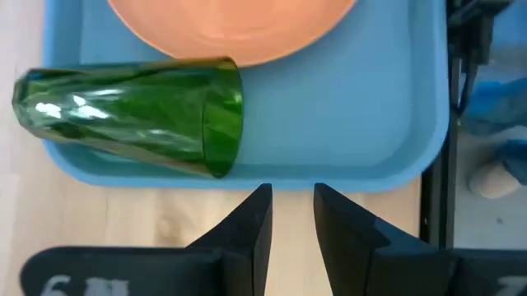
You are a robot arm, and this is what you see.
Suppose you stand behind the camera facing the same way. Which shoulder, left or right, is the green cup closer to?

Left

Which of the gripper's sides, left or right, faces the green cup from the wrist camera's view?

Left

